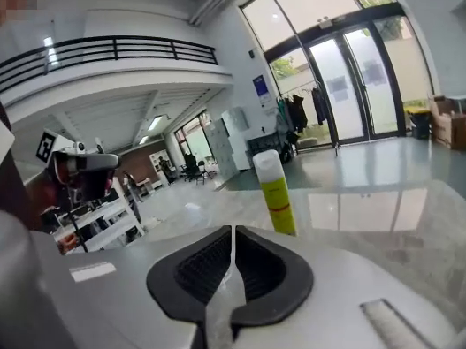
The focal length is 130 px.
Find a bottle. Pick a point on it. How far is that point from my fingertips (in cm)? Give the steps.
Where the fingertips would meet: pixel (226, 223), depth ≈ 10.7 cm
Bottle: pixel (274, 191), depth ≈ 26.3 cm
Ahead = object depth - fingertip depth = 26.3 - 10.7 = 15.6 cm
Right of the fingertips ≈ 8.9 cm
Down from the fingertips ≈ 0.9 cm
Distance = sqrt(ahead^2 + right^2 + down^2) = sqrt(15.6^2 + 8.9^2 + 0.9^2) = 18.0 cm
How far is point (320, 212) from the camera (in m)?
0.353
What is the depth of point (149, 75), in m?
1.800
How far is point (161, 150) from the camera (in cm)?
541.2
